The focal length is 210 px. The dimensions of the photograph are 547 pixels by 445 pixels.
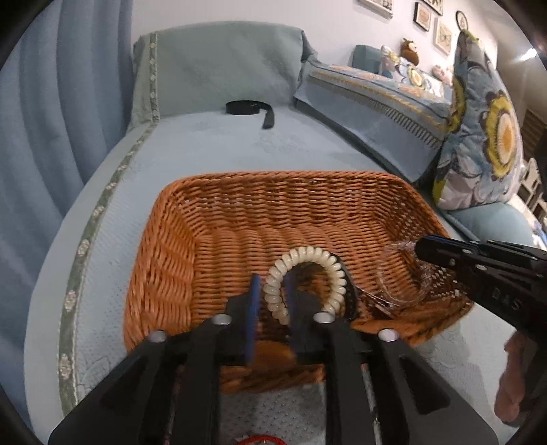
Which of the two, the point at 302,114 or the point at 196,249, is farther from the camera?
the point at 302,114

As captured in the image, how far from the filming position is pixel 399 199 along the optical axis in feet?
0.759

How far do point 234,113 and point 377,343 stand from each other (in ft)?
2.705

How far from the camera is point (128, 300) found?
10.8cm

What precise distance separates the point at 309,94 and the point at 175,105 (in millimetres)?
563

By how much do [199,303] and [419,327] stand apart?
0.572 feet

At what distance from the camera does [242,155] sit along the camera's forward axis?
39.9cm

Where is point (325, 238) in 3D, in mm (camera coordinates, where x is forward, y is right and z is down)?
(225, 58, 13)

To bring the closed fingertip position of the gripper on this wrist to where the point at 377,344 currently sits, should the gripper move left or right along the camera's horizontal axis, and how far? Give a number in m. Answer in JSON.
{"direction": "right", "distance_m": 0.038}

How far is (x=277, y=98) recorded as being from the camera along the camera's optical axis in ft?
2.682

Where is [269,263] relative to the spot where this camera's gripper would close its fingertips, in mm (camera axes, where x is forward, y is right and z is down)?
(65, -4, 0)

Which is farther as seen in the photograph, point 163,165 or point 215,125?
point 215,125

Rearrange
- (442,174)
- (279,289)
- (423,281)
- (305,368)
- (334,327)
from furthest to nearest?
(442,174) > (423,281) > (279,289) > (305,368) > (334,327)

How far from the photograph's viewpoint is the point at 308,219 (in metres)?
0.240

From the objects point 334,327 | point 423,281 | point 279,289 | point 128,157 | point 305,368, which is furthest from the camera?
point 128,157

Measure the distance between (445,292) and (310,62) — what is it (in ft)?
3.408

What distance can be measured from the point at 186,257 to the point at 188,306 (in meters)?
0.048

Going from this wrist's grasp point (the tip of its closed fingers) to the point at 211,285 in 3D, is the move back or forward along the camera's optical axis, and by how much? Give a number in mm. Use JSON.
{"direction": "forward", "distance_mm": 46}

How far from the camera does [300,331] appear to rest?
73 mm

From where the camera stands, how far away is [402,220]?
22.5 centimetres

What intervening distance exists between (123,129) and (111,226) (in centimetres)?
73.2

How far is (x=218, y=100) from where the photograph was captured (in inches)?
29.68

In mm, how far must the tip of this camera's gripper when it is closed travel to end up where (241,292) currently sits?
56

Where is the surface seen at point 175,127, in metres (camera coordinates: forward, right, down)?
(0.580, -0.321, -0.322)

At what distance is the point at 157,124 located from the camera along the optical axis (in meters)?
0.648

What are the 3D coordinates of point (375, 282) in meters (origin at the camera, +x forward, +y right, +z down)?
(0.187, 0.102, 0.055)

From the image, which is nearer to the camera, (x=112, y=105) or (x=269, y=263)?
(x=269, y=263)
